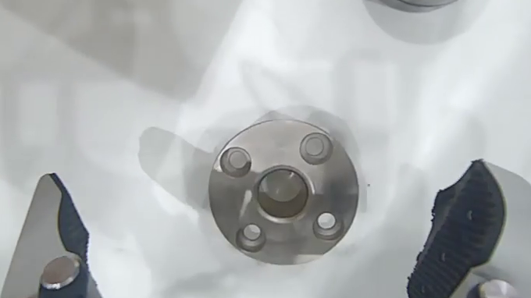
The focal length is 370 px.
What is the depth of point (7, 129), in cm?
16.5
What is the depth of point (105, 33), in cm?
15.5
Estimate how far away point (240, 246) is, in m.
0.145
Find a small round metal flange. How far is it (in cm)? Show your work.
Pixel: (281, 202)
Edges: (208, 191), (358, 191)
Apparent size = 358 − 208 = 150 px
True size ≈ 5.7 cm
Depth = focal length × true size / apparent size = 370 × 5.7 / 150 = 14.1 cm
